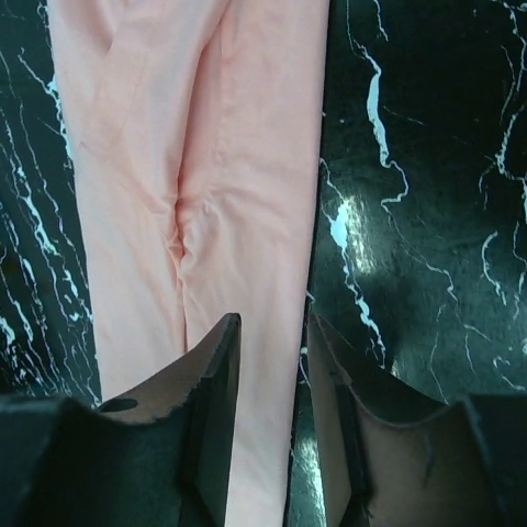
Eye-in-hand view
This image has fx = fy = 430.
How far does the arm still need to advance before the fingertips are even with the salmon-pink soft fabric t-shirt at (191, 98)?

18.8 cm

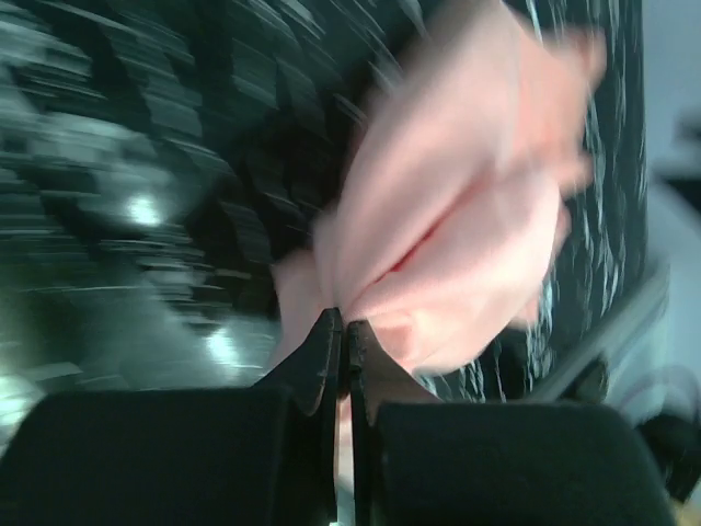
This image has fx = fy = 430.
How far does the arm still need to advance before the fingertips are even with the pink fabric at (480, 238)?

4.8 cm

